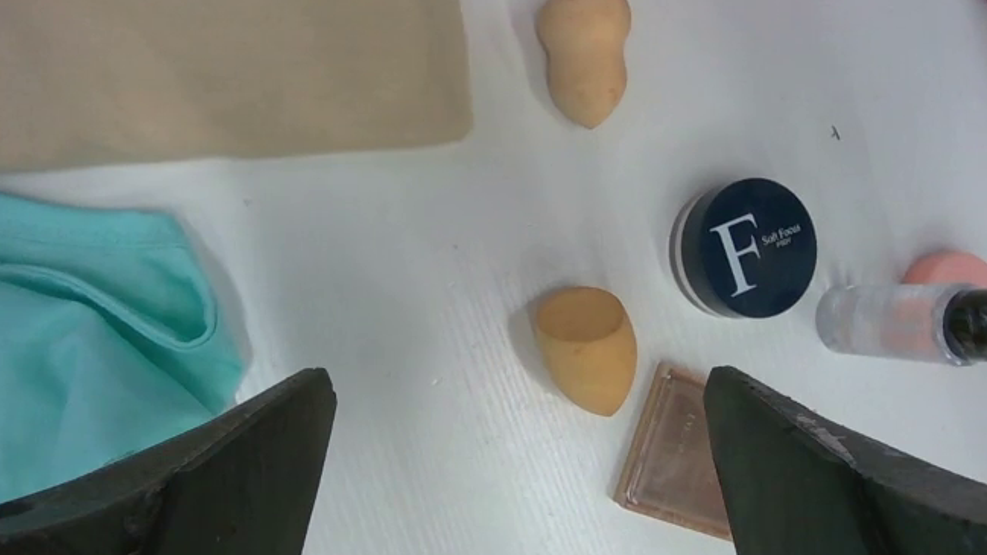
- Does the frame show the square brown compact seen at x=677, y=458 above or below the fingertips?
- Below.
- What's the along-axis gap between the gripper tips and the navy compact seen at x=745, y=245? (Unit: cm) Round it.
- 12 cm.
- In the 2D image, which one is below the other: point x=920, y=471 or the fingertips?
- Point x=920, y=471.
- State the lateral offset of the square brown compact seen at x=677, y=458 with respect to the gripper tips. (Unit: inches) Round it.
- Right by 3 in.
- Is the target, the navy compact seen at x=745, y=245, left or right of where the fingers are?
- Right.
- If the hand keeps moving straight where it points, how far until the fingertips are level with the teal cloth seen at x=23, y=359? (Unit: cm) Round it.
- 4 cm.
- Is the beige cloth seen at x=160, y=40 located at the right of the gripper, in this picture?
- No.
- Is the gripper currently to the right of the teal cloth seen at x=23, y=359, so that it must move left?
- Yes.
